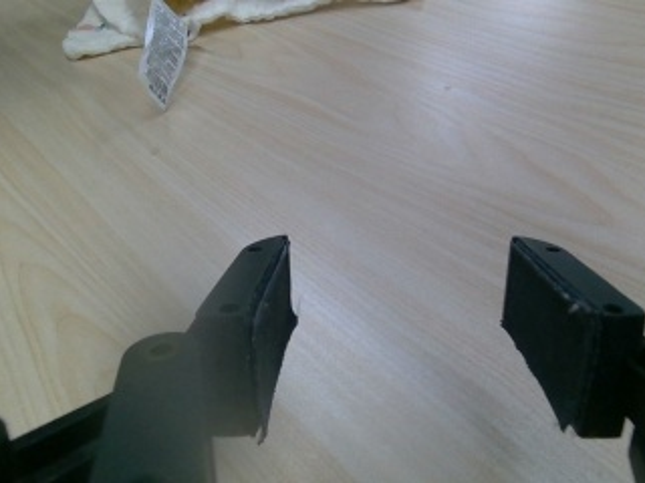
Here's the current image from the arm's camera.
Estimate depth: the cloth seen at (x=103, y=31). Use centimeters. 35.8 centimeters
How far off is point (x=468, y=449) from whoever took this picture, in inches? 4.8 inches
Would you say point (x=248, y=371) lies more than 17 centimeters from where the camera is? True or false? false
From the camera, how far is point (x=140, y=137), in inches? 10.0 inches
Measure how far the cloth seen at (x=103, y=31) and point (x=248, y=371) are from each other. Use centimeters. 37.7 centimeters
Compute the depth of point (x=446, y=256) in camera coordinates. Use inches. 6.4 inches
